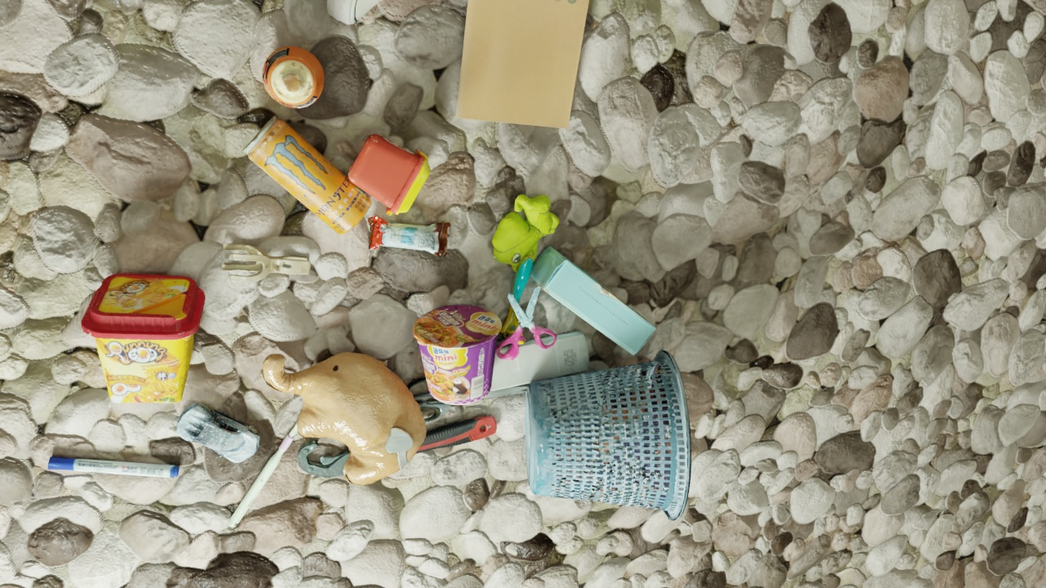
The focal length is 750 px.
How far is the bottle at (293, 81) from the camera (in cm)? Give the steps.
Endpoints: (293, 46), (293, 108)
Physical size ≈ 6.6 cm
Size in pixels = 108 − 46 = 62 px
Depth = focal length × physical size ÷ size in pixels = 750 × 6.6 ÷ 62 = 79.8 cm
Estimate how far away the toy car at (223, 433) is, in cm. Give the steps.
Endpoints: (180, 415), (256, 452)
Physical size ≈ 10.7 cm
Size in pixels = √((256 − 180)² + (452 − 415)²) = 85 px
Depth = focal length × physical size ÷ size in pixels = 750 × 10.7 ÷ 85 = 94.4 cm
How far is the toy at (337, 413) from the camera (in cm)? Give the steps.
Endpoints: (270, 355), (396, 472)
Physical size ≈ 22.0 cm
Size in pixels = √((396 − 270)² + (472 − 355)²) = 172 px
Depth = focal length × physical size ÷ size in pixels = 750 × 22.0 ÷ 172 = 95.9 cm
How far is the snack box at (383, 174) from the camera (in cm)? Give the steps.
Endpoints: (357, 155), (420, 190)
Physical size ≈ 8.4 cm
Size in pixels = √((420 − 357)² + (190 − 155)²) = 72 px
Depth = focal length × physical size ÷ size in pixels = 750 × 8.4 ÷ 72 = 87.5 cm
